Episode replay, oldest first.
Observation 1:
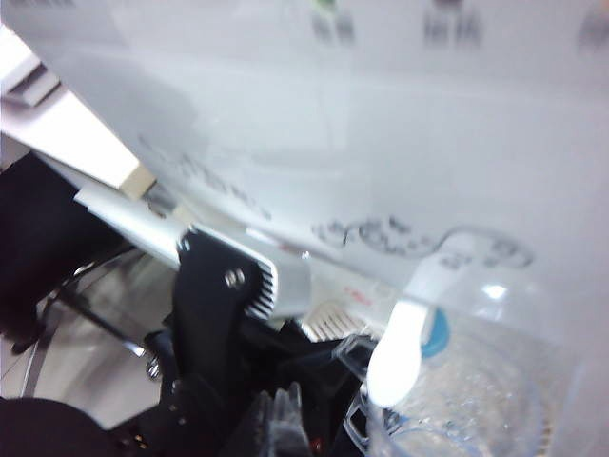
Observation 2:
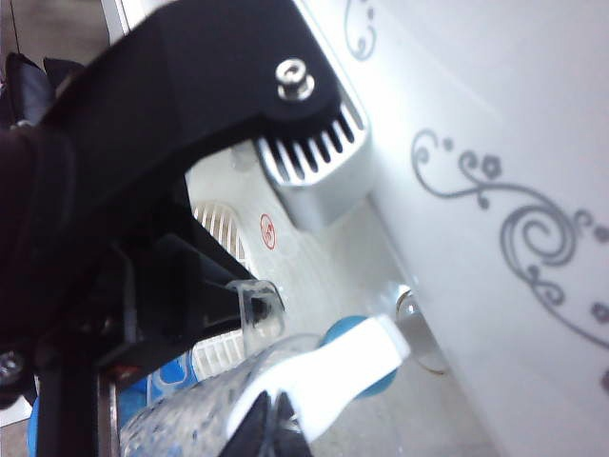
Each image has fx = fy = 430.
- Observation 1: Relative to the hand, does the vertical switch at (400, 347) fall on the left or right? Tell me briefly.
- To line up with the vertical switch at (400, 347), the gripper must shift right.
